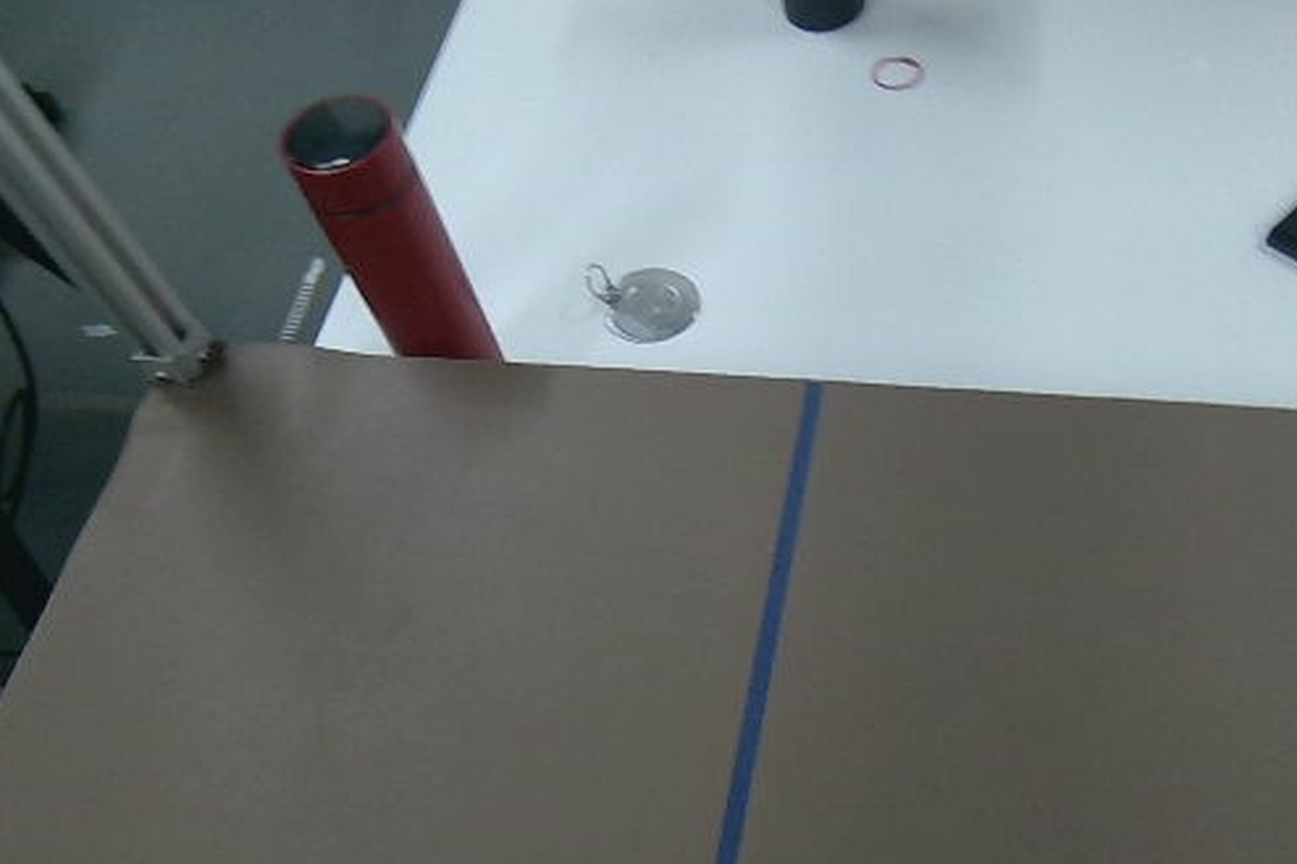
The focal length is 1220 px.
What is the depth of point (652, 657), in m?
0.61
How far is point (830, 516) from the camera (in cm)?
63.8
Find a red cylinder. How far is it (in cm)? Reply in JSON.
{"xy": [389, 232], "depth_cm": 66.3}
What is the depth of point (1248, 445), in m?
0.63
